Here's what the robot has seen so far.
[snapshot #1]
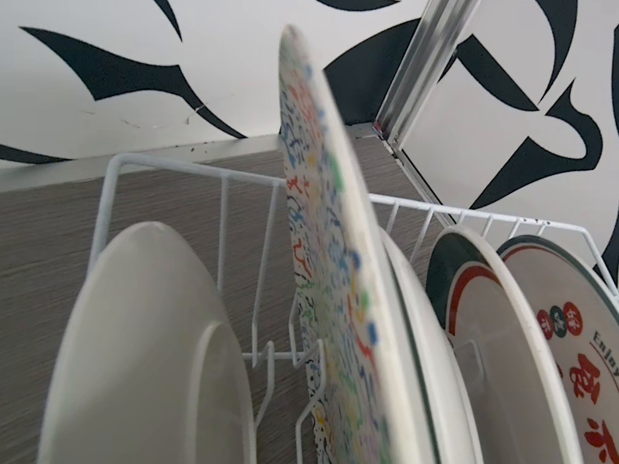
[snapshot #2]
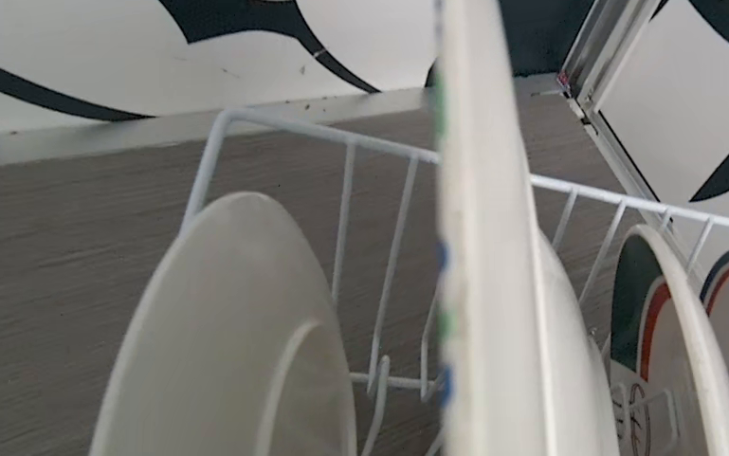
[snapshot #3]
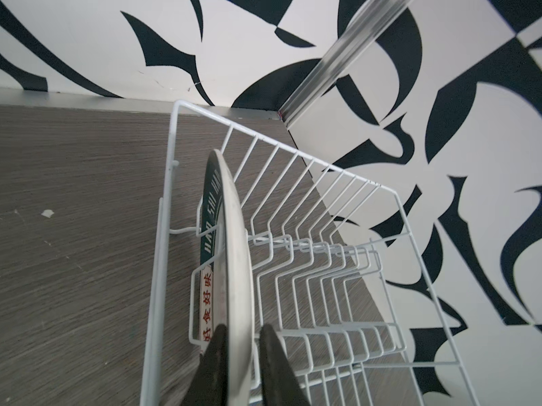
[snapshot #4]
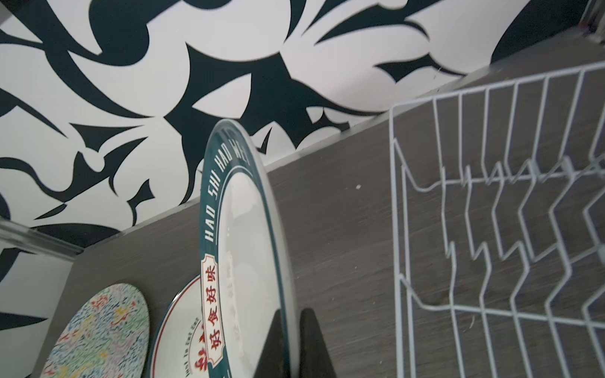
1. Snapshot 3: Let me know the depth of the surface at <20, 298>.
The depth is 14.6 cm.
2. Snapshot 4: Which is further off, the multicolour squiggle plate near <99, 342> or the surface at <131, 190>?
The surface at <131, 190>, it's more distant.
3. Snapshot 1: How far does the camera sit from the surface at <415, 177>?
I'd estimate 53.6 cm.
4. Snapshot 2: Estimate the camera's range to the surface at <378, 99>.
About 48.4 cm.
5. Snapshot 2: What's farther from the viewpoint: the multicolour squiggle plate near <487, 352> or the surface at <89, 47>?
The surface at <89, 47> is farther.
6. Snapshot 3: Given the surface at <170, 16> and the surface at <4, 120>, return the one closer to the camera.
Pretty sure it's the surface at <4, 120>.
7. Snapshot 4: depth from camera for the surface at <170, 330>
Around 38.9 cm.
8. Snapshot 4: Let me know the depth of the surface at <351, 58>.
About 40.8 cm from the camera.
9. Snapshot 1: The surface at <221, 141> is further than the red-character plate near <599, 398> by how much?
By about 25.6 cm.
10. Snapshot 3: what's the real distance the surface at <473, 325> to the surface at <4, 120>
It comes to 64.3 cm.
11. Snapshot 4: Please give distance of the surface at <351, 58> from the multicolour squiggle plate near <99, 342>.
Approximately 64.9 cm.
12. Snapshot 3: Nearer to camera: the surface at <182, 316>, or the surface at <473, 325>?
That's the surface at <182, 316>.
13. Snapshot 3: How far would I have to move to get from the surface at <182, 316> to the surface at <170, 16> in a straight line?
I get 29.8 cm.
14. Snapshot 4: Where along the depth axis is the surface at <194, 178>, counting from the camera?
It's roughly 54.5 cm from the lens.
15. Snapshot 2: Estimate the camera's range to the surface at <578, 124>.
Depth: 48.1 cm.
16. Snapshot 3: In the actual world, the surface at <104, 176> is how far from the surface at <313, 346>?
Somewhere around 30.4 cm.
